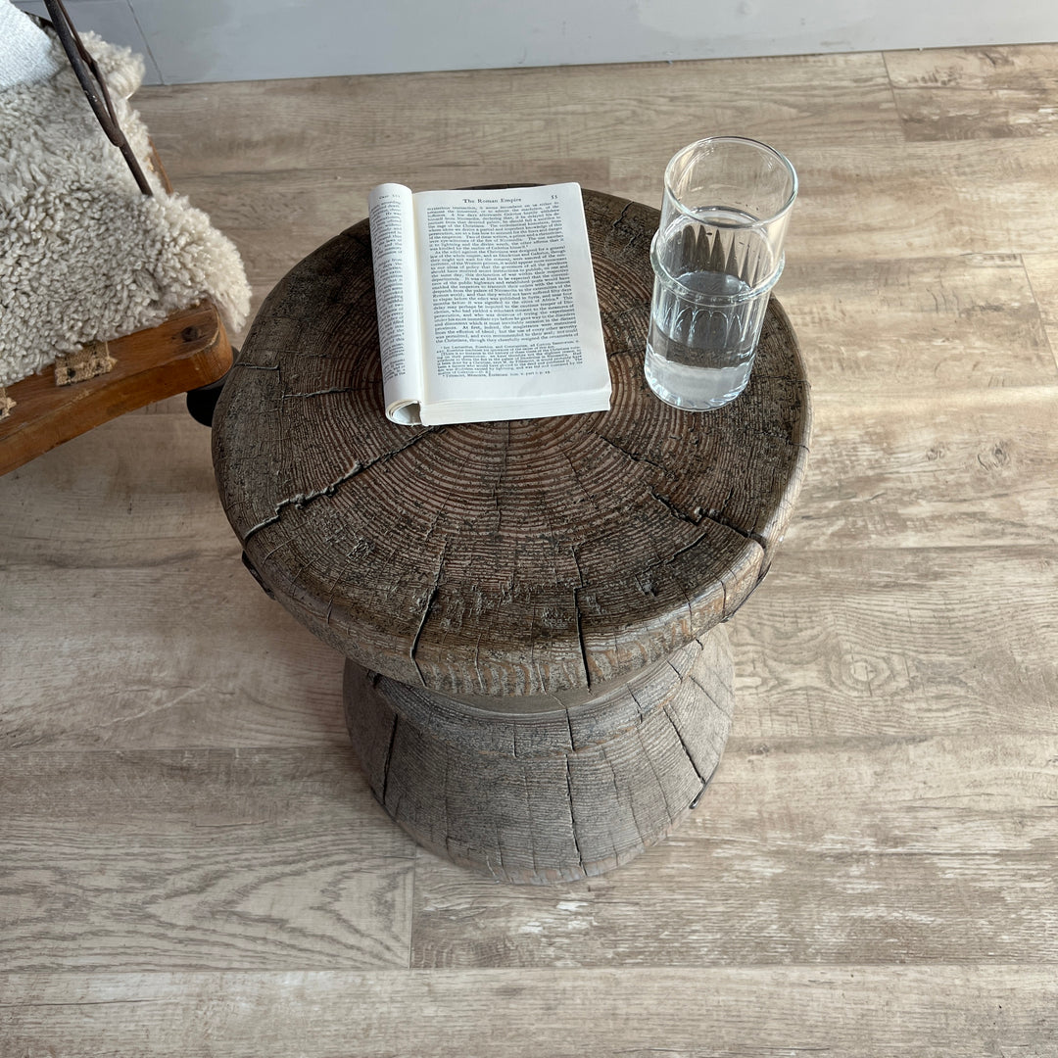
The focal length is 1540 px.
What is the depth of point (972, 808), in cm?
112.0
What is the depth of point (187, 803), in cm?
113.9
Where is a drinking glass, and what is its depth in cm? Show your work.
Location: (715, 267)
Edges: (688, 409), (741, 136)
Apparent size = √((741 − 688)² + (409 − 136)²) = 278 px
True size ≈ 16.5 cm
Distance from the camera = focal length × true size ÷ apparent size = 1540 × 16.5 ÷ 278 = 91.4 cm
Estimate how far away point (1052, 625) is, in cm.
120.5
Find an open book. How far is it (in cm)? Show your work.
Location: (486, 305)
Edges: (401, 184), (553, 412)
Apparent size = √((553 − 401)² + (412 − 184)²) = 274 px
True size ≈ 17.2 cm
Distance from the camera = focal length × true size ÷ apparent size = 1540 × 17.2 ÷ 274 = 96.7 cm
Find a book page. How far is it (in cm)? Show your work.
Location: (398, 301)
Edges: (389, 184), (407, 423)
Apparent size = √((407 − 389)² + (423 − 184)²) = 240 px
True size ≈ 14.9 cm
Distance from the camera = focal length × true size ÷ apparent size = 1540 × 14.9 ÷ 240 = 95.6 cm
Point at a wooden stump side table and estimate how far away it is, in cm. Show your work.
Location: (514, 567)
Edges: (303, 261), (684, 810)
Apparent size = √((684 − 303)² + (810 − 261)²) = 668 px
True size ≈ 39.7 cm
Distance from the camera = focal length × true size ÷ apparent size = 1540 × 39.7 ÷ 668 = 91.5 cm
